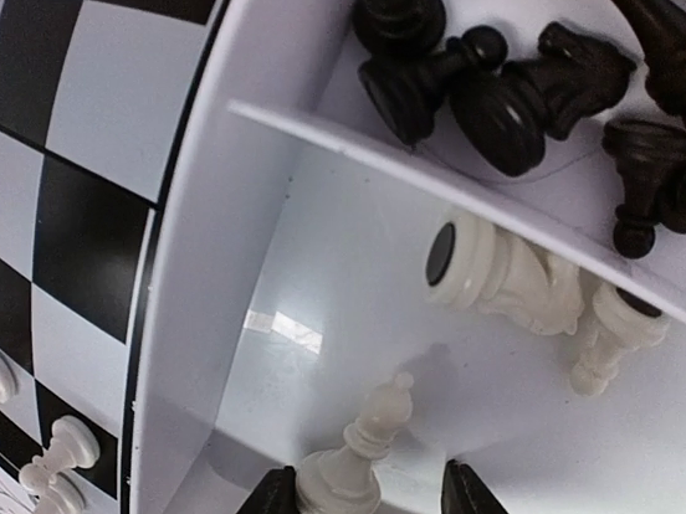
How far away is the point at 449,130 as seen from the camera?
0.07m

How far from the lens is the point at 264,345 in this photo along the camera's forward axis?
0.291 ft

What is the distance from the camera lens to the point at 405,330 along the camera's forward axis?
0.08 metres

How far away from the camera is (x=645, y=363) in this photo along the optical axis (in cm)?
6.9

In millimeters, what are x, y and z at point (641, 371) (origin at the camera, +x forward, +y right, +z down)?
(70, 61, 23)

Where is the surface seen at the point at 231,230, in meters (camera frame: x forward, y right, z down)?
(0.064, -0.017, -0.004)

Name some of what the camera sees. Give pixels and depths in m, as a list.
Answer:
- white tray (213,284): 0.066 m
- white plastic chessman (359,452): 0.081 m
- black-and-grey checked board (76,98): 0.068 m

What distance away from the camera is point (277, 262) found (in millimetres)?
83

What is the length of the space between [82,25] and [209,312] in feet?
0.20

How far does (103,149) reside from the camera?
0.229ft

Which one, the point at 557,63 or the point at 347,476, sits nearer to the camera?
the point at 557,63

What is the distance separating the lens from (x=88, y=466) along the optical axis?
92 mm

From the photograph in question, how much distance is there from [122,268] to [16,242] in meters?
0.04

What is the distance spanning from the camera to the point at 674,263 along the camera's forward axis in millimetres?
64

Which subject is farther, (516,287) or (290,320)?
(290,320)

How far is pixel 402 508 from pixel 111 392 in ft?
0.25

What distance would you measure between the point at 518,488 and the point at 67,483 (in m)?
0.14
